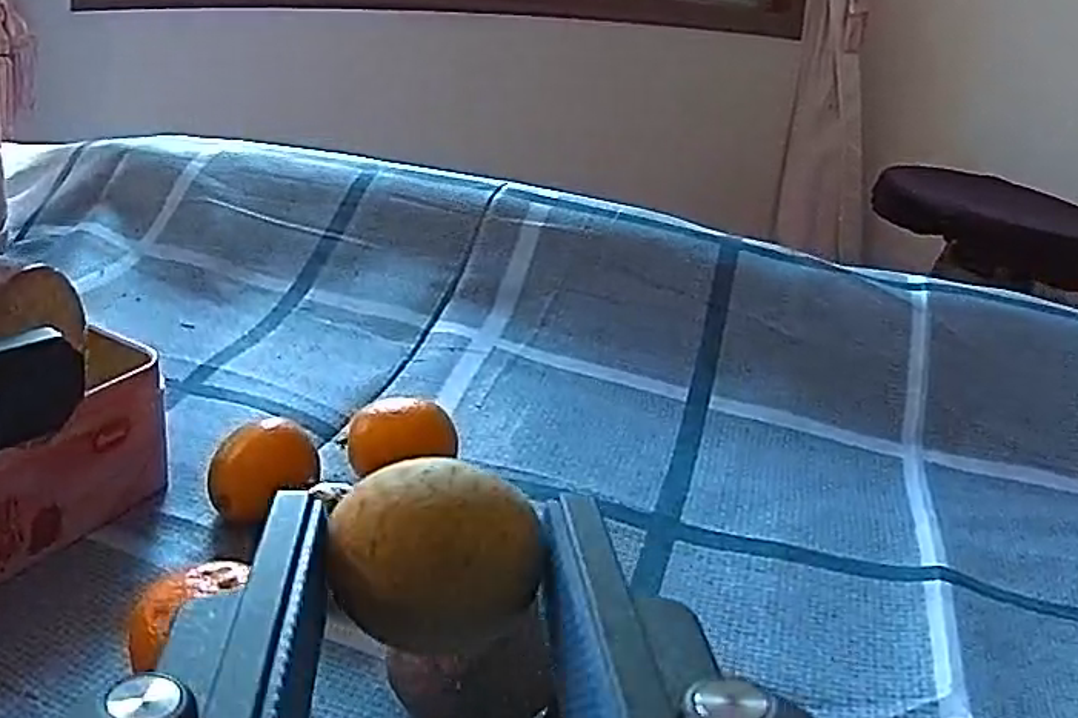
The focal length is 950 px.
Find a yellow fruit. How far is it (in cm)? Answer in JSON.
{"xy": [435, 552], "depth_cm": 10.8}
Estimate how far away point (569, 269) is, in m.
0.479
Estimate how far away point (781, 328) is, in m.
0.438
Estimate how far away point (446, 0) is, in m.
1.586
